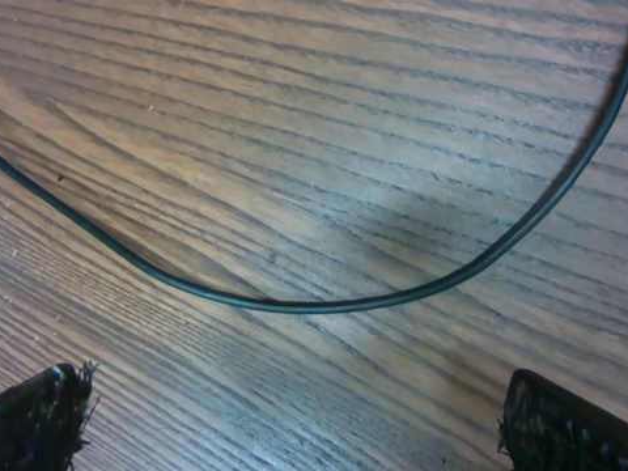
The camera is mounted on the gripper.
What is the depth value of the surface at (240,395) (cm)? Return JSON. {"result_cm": 16}
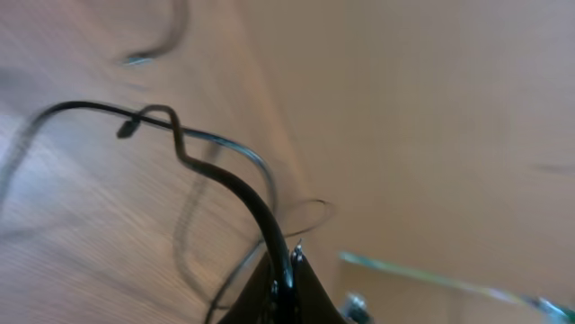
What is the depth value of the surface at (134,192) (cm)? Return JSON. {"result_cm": 36}
